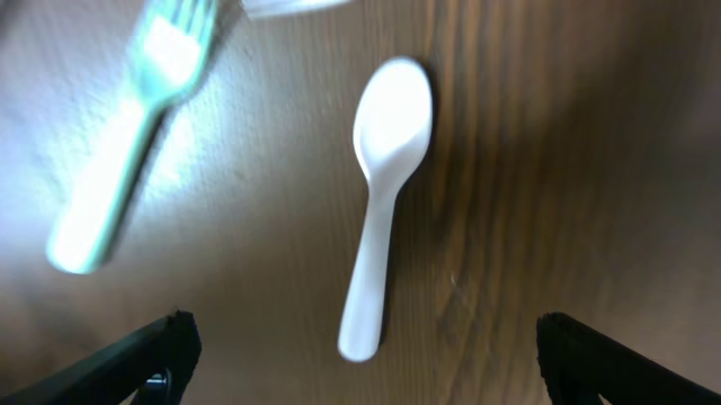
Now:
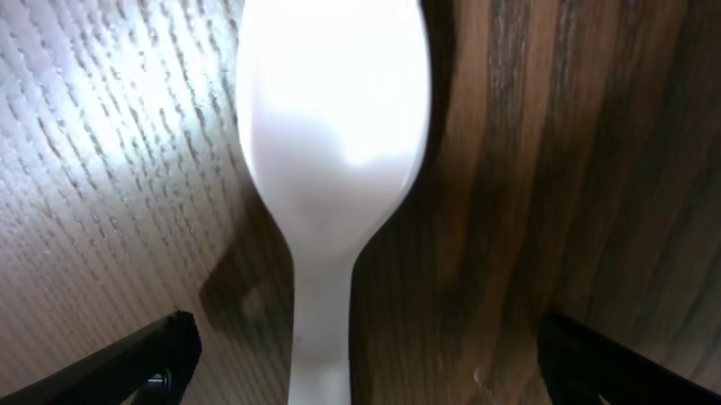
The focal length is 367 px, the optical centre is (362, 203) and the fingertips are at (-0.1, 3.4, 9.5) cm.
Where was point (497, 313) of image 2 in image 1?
[462, 233]
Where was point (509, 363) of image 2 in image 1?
[470, 268]
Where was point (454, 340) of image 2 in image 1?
[441, 252]
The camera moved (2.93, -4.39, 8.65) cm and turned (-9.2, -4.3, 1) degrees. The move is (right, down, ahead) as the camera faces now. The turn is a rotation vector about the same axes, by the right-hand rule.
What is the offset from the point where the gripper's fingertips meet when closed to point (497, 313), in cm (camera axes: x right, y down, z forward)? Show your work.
Same point in image 1: (462, 233)
Lens distortion: small
With the camera's turn undone = (462, 233) rotated by (9.2, 4.3, -1) degrees = (492, 172)
Shift in y = 172 - 313 = -141 px
Pixels from centre = 172 - 203 = -31 px
Depth = (focal length * move down - pixels from centre * move ahead) / shift = (367 * (-4.39) - (-31) * 8.65) / (-141) = (-1611.13 - (-268.15)) / (-141) = -1342.98 / (-141) = 9.5 cm
Right of the camera = (x - centre x) * depth / focal length = (497 - 362) * 9.5 / 367 = 3.5 cm
Down from the camera = (y - centre y) * depth / focal length = (313 - 203) * 9.5 / 367 = 2.8 cm
From the fingertips = (right, down, depth) - fingertips = (3.5, 2.8, 9.5) - (-0.1, 3.4, 9.5) = (3.6, -0.6, 0.0) cm
Would the fingertips close on that exact spot? maybe
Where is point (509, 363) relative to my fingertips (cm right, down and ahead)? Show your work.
Same point in image 1: (470, 268)
Lens distortion: small
With the camera's turn undone = (470, 268) rotated by (9.2, 4.3, -1) degrees = (499, 207)
Shift in y = 207 - 363 = -156 px
Pixels from centre = 207 - 203 = 4 px
Depth = (focal length * move down - pixels from centre * move ahead) / shift = (367 * (-4.39) - 4 * 8.65) / (-156) = (-1611.13 - 34.6) / (-156) = -1645.73 / (-156) = 10.5 cm
Right of the camera = (x - centre x) * depth / focal length = (509 - 362) * 10.5 / 367 = 4.2 cm
Down from the camera = (y - centre y) * depth / focal length = (363 - 203) * 10.5 / 367 = 4.6 cm
From the fingertips = (right, down, depth) - fingertips = (4.2, 4.6, 10.5) - (-0.1, 3.4, 9.5) = (4.3, 1.2, 1.0) cm
Would the fingertips close on that exact spot? maybe
